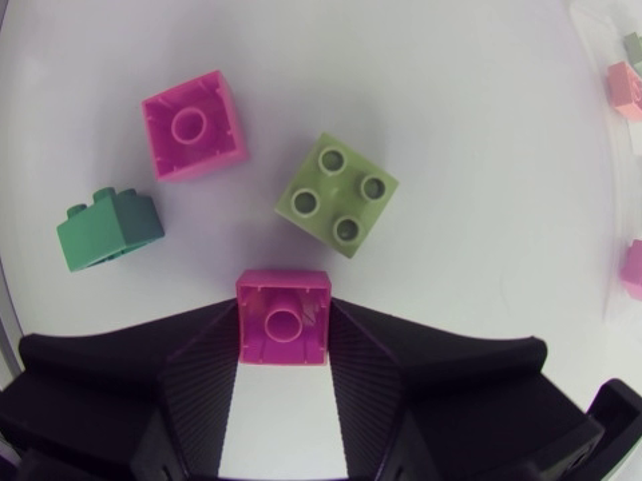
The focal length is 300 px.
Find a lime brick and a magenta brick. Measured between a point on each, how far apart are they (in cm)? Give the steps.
Lime brick: at (339, 194), depth ≈ 9.9 cm
Magenta brick: at (284, 310), depth ≈ 9.2 cm
Gap in the image plane ≈ 4.1 cm
Depth gap = 9.9 - 9.2 = 0.7 cm
Straight-line distance = sqrt(gap in the image plane^2 + depth gap^2) = sqrt(4.1^2 + 0.7^2) = 4.2 cm
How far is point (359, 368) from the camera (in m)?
0.064
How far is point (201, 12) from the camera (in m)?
0.114
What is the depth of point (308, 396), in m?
0.125
